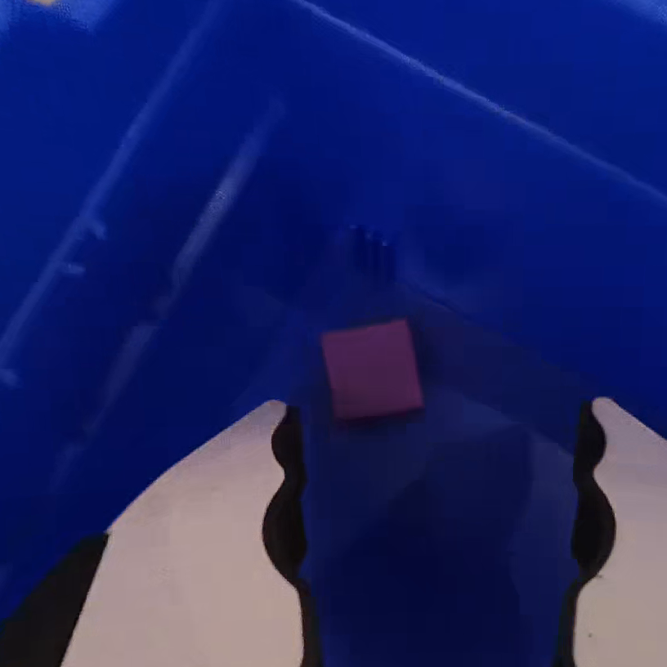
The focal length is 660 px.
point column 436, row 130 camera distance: 11 centimetres.
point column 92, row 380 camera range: 12 centimetres.
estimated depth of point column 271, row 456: 11 centimetres.
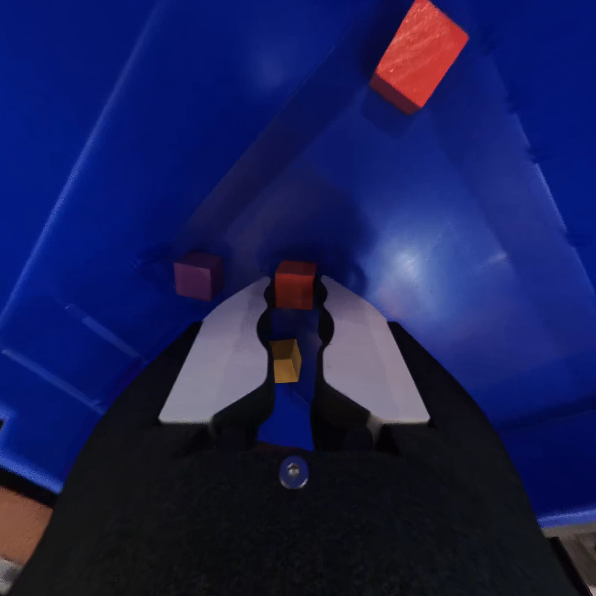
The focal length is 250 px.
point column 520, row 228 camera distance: 12 centimetres.
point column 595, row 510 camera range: 14 centimetres.
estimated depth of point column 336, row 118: 11 centimetres.
